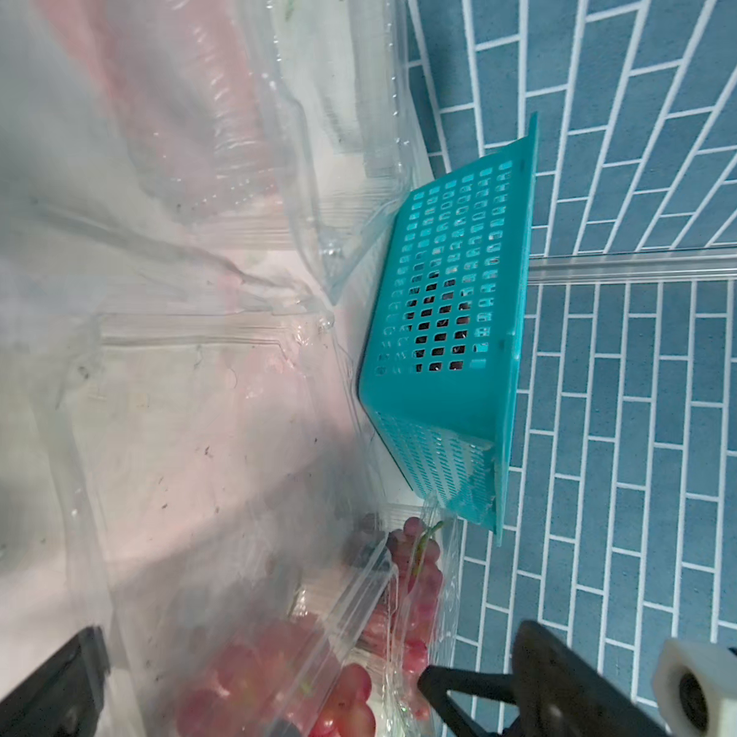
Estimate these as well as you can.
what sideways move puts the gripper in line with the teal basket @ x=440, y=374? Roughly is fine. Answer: right 8 cm
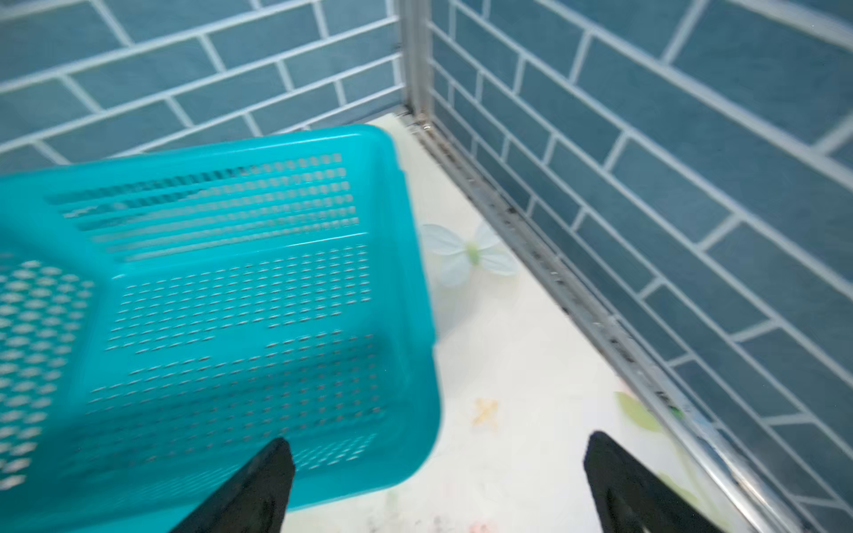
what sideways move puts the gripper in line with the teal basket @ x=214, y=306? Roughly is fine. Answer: left 23 cm
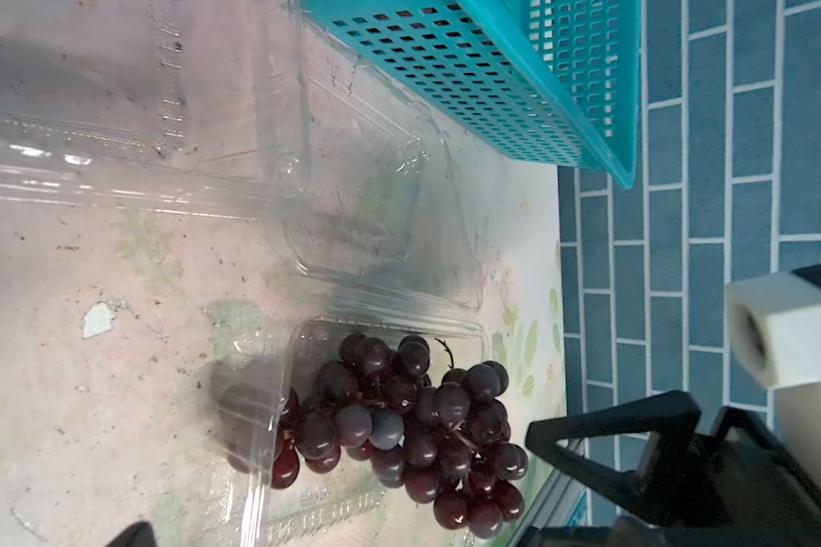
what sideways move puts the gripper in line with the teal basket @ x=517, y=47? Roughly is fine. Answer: right 6 cm
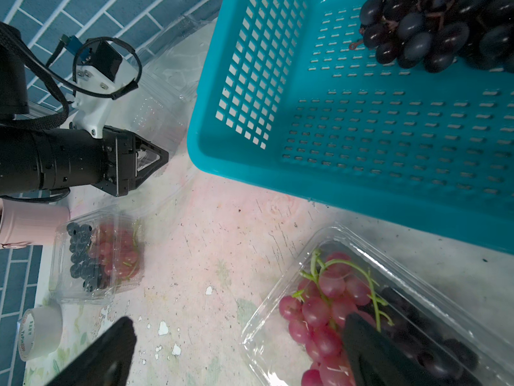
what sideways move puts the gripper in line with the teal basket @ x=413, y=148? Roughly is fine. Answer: right 16 cm
